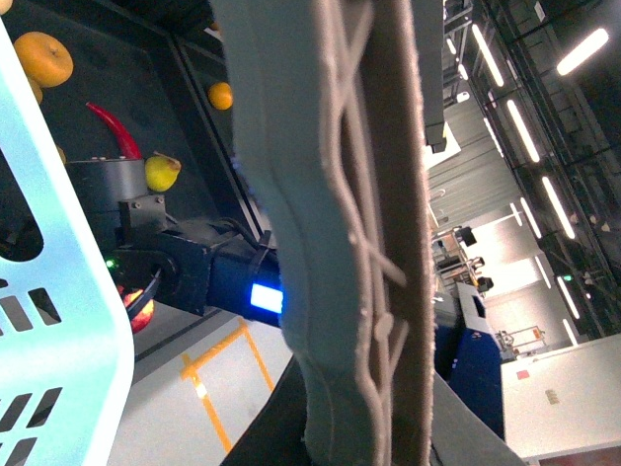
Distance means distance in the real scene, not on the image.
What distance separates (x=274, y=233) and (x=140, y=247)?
0.262 metres

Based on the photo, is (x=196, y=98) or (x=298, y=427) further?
(x=196, y=98)

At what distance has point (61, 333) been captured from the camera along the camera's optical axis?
0.228 metres

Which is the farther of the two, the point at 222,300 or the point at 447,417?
the point at 222,300

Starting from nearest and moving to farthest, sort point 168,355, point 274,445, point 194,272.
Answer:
1. point 274,445
2. point 194,272
3. point 168,355

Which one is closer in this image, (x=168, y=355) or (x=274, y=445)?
(x=274, y=445)

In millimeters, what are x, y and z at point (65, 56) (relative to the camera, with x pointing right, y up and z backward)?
(-407, 293, -651)

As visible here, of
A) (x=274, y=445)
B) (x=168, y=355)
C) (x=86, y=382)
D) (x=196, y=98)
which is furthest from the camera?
(x=196, y=98)

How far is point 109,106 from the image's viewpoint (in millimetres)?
790

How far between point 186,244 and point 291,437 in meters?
0.249

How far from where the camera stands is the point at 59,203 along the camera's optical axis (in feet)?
0.684

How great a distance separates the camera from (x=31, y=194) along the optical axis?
0.207 meters

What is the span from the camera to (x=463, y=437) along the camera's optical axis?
0.063 m

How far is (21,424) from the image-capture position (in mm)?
205

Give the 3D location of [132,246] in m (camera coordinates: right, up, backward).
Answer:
(-0.135, -0.010, -0.299)

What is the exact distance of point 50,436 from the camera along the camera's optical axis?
0.194m

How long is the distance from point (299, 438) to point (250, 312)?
235 mm

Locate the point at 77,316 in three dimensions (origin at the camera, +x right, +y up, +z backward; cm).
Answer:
(-13.5, -4.8, -22.6)

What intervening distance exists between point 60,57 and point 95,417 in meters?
0.656

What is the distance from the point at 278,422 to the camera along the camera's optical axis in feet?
0.214

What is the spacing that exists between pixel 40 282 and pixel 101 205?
0.088 metres

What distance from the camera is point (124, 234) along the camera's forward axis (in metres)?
0.300

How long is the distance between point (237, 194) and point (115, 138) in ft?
0.987
